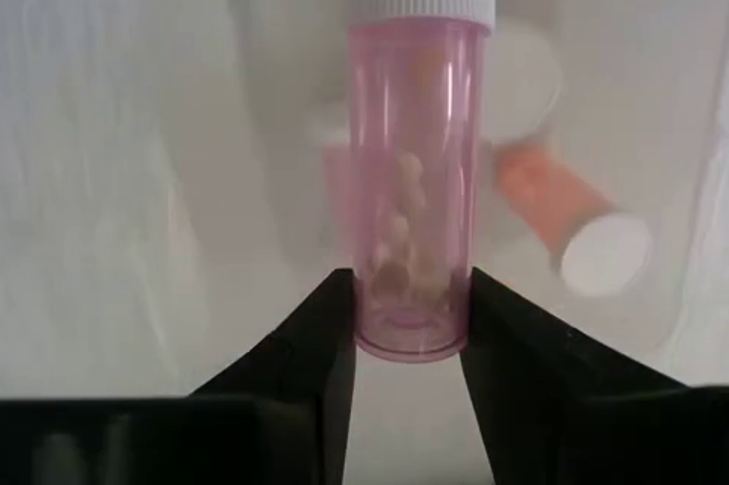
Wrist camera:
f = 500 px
What's the grasp width for the white cap seen at [604, 259]?
About 2.7cm.
So which is further, the small pinkish bottle or the white cap seen at [604, 259]?
The white cap, by depth.
